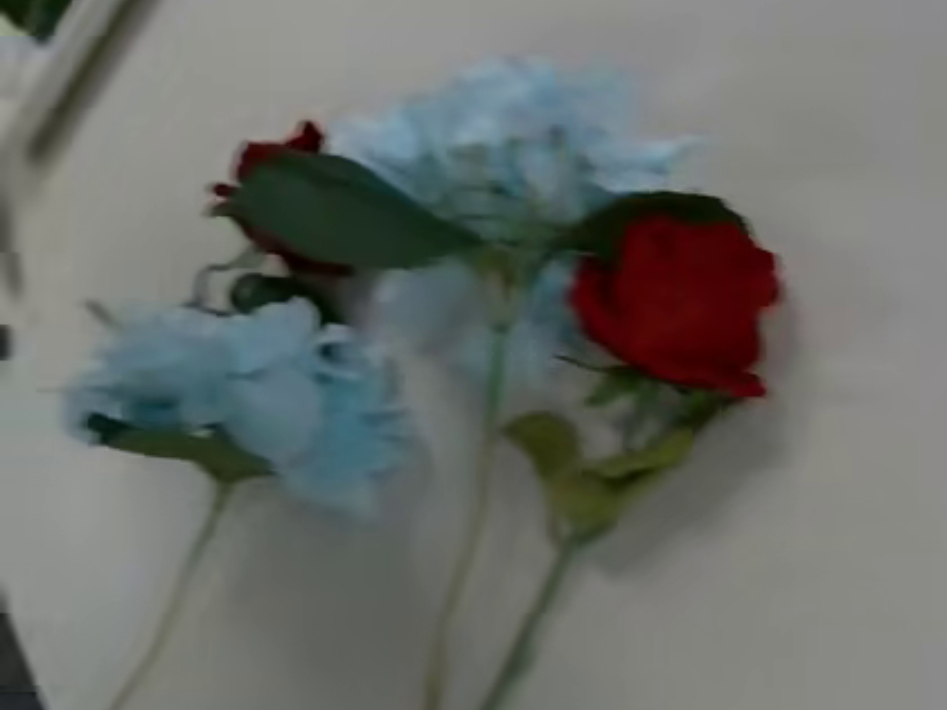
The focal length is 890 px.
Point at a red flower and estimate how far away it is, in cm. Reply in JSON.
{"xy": [697, 300], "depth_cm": 33.5}
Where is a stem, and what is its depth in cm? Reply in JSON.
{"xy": [519, 652], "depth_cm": 39.7}
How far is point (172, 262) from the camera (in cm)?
61.8
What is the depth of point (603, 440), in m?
0.401
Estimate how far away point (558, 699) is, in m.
0.382
